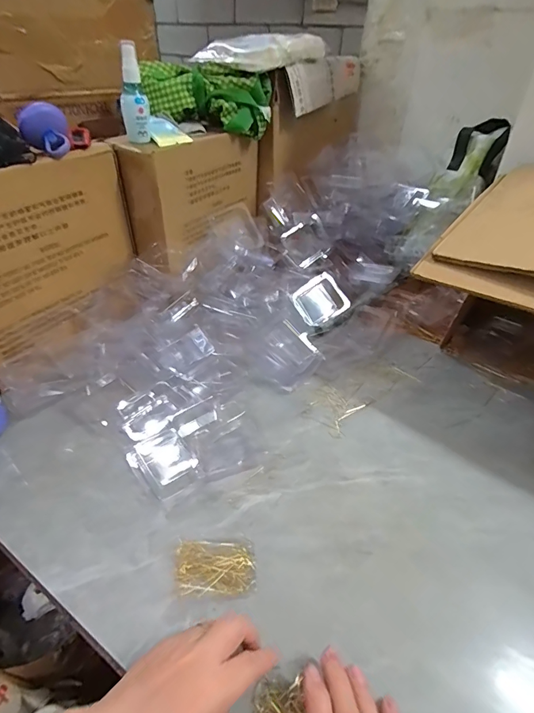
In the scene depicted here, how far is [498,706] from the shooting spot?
0.306 m

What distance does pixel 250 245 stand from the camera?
73.3 centimetres

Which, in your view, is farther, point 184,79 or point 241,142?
point 241,142

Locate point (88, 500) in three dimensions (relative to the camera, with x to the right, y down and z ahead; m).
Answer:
(-0.196, 0.158, 0.440)

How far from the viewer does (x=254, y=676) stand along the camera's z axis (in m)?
0.289

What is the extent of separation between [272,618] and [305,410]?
26.3 cm

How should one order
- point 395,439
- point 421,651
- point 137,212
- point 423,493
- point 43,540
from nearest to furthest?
point 421,651
point 43,540
point 423,493
point 395,439
point 137,212

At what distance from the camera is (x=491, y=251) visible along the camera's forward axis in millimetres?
498

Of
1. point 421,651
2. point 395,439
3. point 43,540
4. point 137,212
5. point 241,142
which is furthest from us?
point 241,142

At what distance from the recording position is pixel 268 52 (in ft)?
2.130

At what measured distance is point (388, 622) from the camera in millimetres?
353

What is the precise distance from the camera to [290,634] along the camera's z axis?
343mm

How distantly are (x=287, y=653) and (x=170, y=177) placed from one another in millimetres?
613

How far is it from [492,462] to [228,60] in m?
0.728

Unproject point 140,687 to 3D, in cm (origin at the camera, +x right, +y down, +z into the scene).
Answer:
(-8.3, 21.7, 26.2)

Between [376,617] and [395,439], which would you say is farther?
[395,439]

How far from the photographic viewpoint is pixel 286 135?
0.768 metres

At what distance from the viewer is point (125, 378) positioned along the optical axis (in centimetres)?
57.0

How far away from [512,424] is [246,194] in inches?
24.23

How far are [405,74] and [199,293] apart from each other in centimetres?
71.4

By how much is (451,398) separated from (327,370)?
0.182 meters

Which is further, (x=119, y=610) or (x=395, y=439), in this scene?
(x=395, y=439)

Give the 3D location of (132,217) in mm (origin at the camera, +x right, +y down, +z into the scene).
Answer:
(-216, -223, 643)
